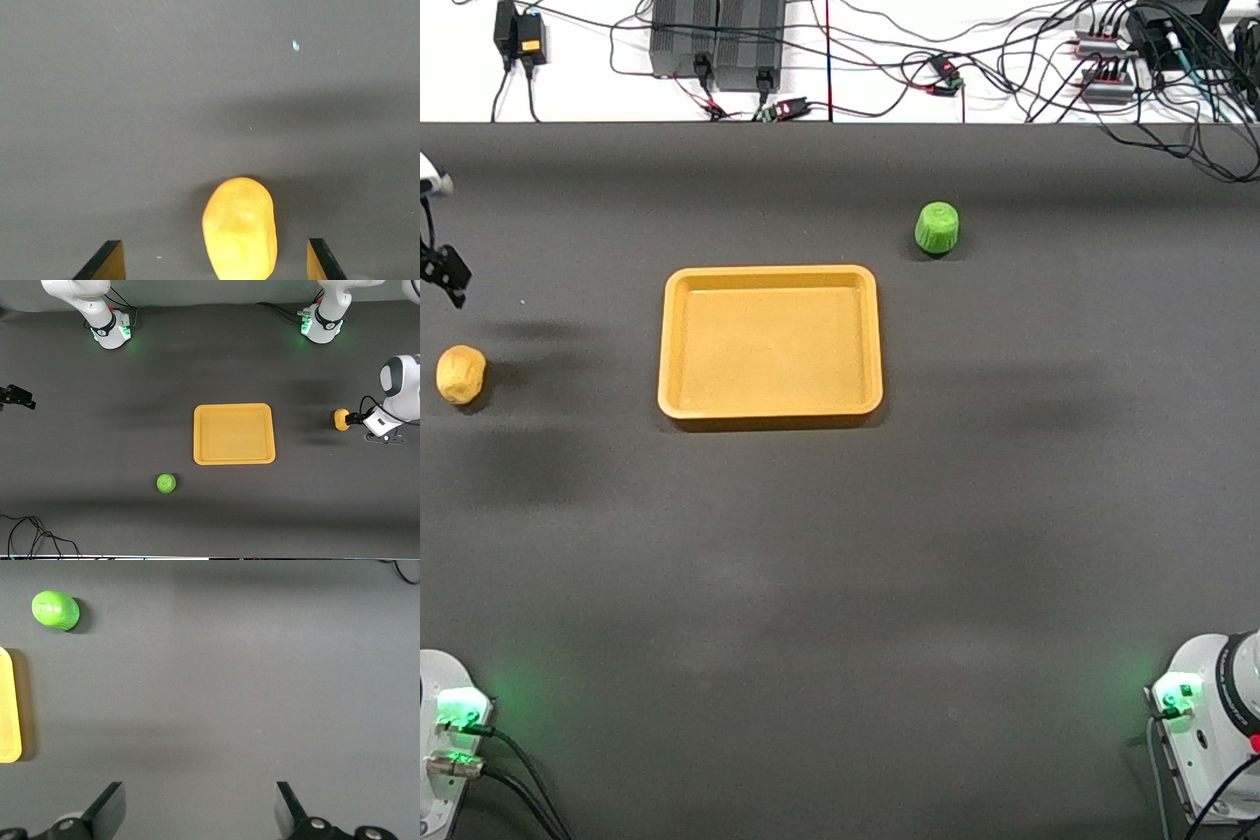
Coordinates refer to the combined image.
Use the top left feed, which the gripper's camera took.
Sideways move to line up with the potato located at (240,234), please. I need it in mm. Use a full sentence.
The lateral shift required before the jaws line up with the potato located at (240,234) is 13 millimeters right.
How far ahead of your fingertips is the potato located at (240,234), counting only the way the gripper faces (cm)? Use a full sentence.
The approach depth from the fingertips to the potato located at (240,234) is about 6.8 centimeters.
